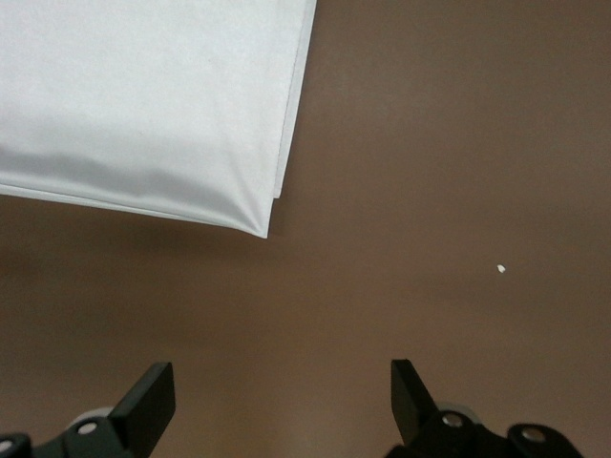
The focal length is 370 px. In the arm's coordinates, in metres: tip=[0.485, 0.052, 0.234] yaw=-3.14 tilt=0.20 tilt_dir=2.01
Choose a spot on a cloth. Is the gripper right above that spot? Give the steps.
Cloth: pixel (149, 107)
Where the gripper would land: (275, 221)
Offset right in the image ≈ -0.113 m
Offset up in the image ≈ 0.116 m
Image right, in the arm's axes = (cos(yaw), sin(yaw)) = (cos(-3.14), sin(-3.14)) = (-1.000, -0.002)
Image up, in the arm's axes = (-sin(yaw), cos(yaw)) = (0.002, -1.000)
Move = offset right * image right + offset up * image up = -0.113 * (-1.000, -0.002) + 0.116 * (0.002, -1.000) = (0.113, -0.116) m
Goal = tip + move = (0.485, 0.052) + (0.113, -0.116) = (0.598, -0.064) m
Length of the move = sqrt(0.113^2 + (-0.116)^2) = 0.162 m
Lined up (within 0.02 m)? 0.162 >= 0.02, so no
